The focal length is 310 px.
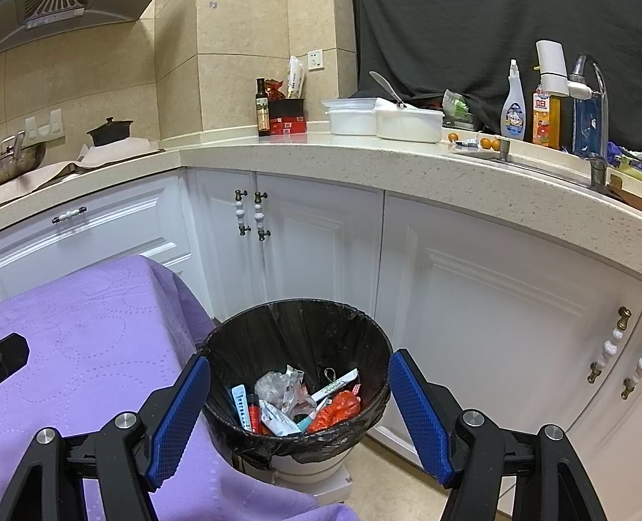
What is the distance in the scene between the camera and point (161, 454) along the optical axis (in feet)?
0.194

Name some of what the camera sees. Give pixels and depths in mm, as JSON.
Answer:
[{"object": "black-lined round bin", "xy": [294, 345], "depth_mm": 511}]

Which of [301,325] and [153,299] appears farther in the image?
[301,325]

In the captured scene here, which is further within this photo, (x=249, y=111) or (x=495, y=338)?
(x=249, y=111)

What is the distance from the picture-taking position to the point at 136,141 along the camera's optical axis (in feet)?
3.017

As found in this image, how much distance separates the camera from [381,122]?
25.83 inches

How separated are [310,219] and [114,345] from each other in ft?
1.397

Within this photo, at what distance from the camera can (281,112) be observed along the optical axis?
1.092 metres

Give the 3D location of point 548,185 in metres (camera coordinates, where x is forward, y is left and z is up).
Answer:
(0.261, -0.253, 0.087)

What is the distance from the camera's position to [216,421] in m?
0.297

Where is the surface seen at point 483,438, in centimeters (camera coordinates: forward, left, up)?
(6.3, -4.5, -4.6)

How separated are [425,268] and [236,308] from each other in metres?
0.718

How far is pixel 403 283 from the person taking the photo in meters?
0.500

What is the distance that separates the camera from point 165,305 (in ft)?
1.455

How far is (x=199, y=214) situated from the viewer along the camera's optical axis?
96.1 centimetres

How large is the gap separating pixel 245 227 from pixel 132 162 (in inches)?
17.27

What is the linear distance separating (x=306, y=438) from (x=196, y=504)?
142mm
